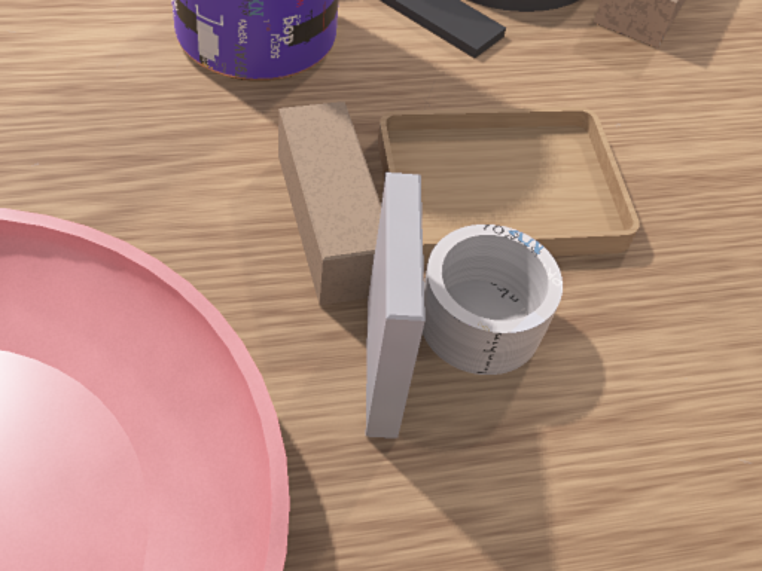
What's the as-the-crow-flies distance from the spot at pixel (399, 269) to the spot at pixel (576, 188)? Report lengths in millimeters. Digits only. 134
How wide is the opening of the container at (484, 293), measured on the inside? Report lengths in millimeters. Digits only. 34
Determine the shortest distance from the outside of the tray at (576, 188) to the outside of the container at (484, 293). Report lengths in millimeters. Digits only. 6
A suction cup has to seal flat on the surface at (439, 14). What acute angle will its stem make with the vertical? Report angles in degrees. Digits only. 0
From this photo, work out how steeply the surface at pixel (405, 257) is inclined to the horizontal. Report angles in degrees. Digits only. 0
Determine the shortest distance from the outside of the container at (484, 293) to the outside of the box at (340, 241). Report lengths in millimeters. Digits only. 11
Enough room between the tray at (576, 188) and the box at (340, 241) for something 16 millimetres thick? no
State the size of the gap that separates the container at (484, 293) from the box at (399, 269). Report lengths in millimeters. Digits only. 7
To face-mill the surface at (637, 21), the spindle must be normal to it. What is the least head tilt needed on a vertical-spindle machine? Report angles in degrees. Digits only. 90
